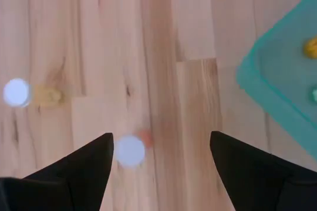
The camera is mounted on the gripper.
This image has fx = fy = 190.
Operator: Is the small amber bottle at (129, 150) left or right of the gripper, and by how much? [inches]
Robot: Left by 0.9 in
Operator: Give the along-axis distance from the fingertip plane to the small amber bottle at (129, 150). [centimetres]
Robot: 4.2 cm
